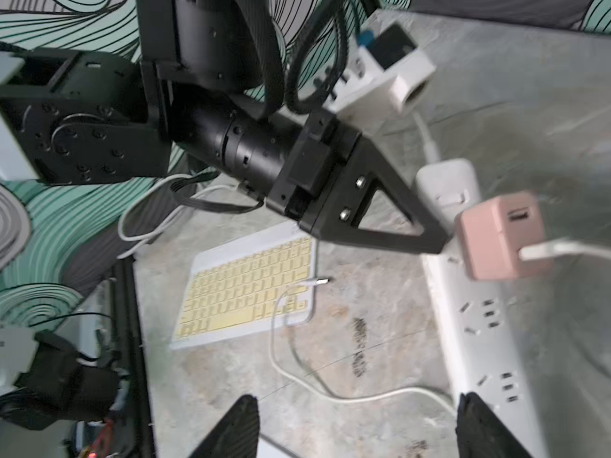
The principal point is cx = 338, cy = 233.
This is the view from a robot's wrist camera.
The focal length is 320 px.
From the spot where the gripper fingertips meet, where is the power strip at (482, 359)? I want three numbers in millimetres, along the camera axes x right, y down, z forward. (83, 27, 108)
In millimetres, how far is the small connector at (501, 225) from the fingertips along x, y and z, given camera axes x right, y down, z forward? Positive values mean it lies in that axis's positive direction from the fingertips. (83, -54, 83)
